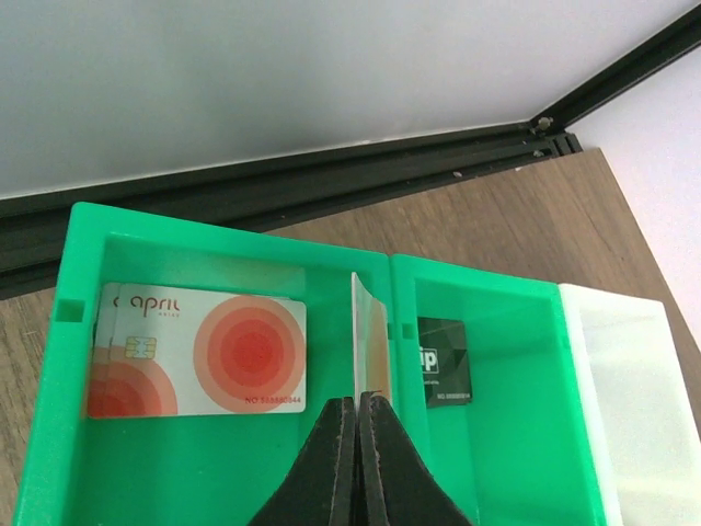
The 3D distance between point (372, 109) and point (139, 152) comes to 16.8 cm.
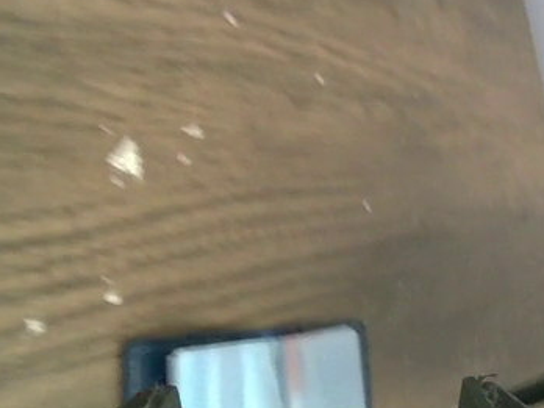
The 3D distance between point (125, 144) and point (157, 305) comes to 7.0 cm.
